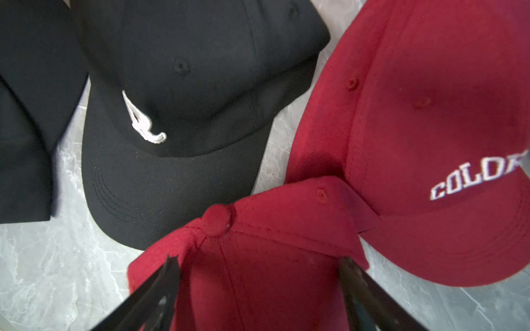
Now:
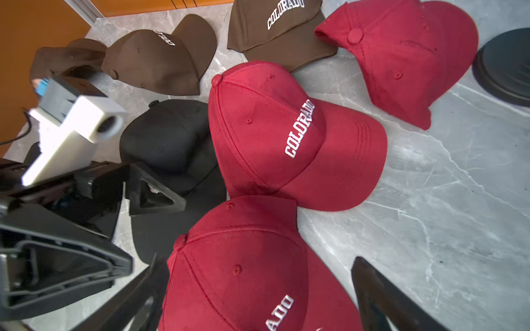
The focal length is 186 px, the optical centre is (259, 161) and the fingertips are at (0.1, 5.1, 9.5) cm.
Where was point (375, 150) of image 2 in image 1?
[525, 246]
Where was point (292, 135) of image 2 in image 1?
[465, 170]
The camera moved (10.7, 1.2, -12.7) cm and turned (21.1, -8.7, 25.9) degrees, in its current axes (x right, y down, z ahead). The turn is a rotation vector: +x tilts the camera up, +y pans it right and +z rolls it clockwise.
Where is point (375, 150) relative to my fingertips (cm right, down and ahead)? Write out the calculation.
Same point in image 1: (525, 246)
Lens distortion: small
With the camera's turn undone = (525, 246) rotated by (-21.1, 8.7, -25.9) degrees = (731, 174)
Disparity in x = 731 - 375 = 356 px
Pixels from centre = 731 - 259 = 472 px
Depth = (focal length * move right - pixels from centre * move ahead) / disparity = (186 * 10.7 - 472 * (-12.7)) / 356 = (1990.2 - (-5994.4)) / 356 = 7984.6 / 356 = 22.4 cm
Right of the camera = (x - centre x) * depth / focal length = (375 - 259) * 22.4 / 186 = 14.0 cm
Down from the camera = (y - centre y) * depth / focal length = (150 - 161) * 22.4 / 186 = -1.3 cm
Offset = (right, down, depth) - fingertips = (14.0, -1.3, 22.4) - (0.1, 5.1, 9.5) = (13.9, -6.4, 12.9) cm
Between the fingers? no
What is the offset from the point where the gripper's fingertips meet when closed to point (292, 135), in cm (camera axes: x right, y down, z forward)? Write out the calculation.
Same point in image 1: (465, 170)
Lens distortion: small
With the camera's turn undone = (465, 170) rotated by (-21.1, 8.7, -25.9) degrees = (532, 128)
Disparity in x = 532 - 292 = 240 px
Pixels from centre = 532 - 259 = 273 px
Depth = (focal length * move right - pixels from centre * move ahead) / disparity = (186 * 10.7 - 273 * (-12.7)) / 240 = (1990.2 - (-3467.1)) / 240 = 5457.3 / 240 = 22.7 cm
Right of the camera ~ 4.1 cm
Down from the camera ~ -3.0 cm
Offset = (right, down, depth) - fingertips = (4.1, -3.0, 22.7) - (0.1, 5.1, 9.5) = (4.0, -8.1, 13.2) cm
Between the fingers? no
